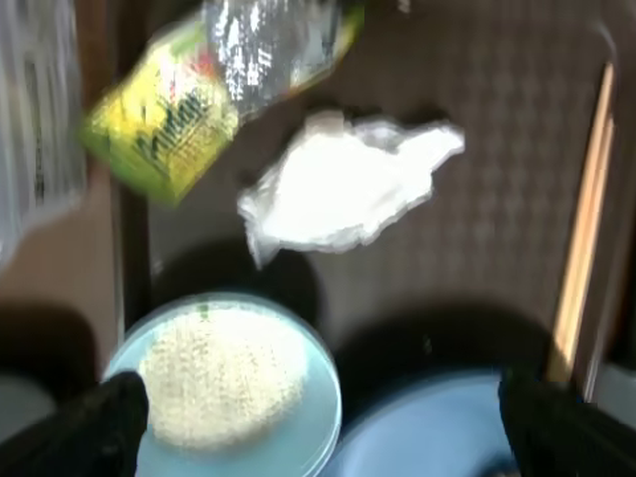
> Where is the pale blue bowl at [290, 455] relative to my fingertips, in my own frame?
It needs 19 mm to the left, 146 mm down and 95 mm forward.
> Where is the brown serving tray at [488, 64] relative to my fingertips, in my own frame?
It needs 93 mm to the right, 54 mm up and 192 mm forward.
> How far are the pincers' tips from the white tissue at [346, 180]?
Something like 148 mm.
